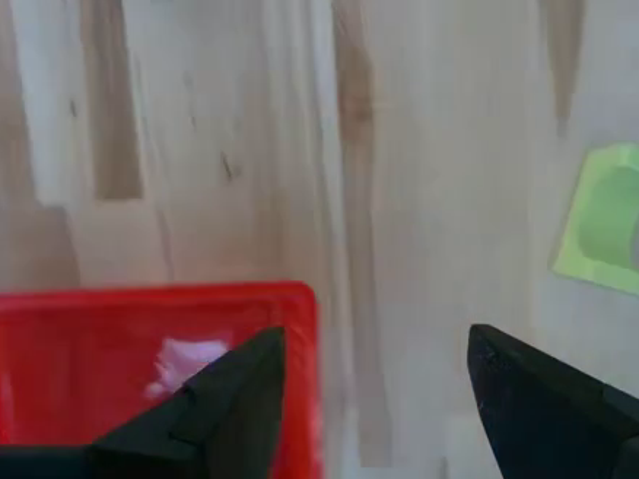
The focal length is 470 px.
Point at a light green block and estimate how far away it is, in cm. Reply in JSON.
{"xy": [614, 216], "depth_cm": 22.7}
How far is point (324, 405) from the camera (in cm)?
23.0
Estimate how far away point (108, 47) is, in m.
0.199
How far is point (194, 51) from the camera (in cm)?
20.2
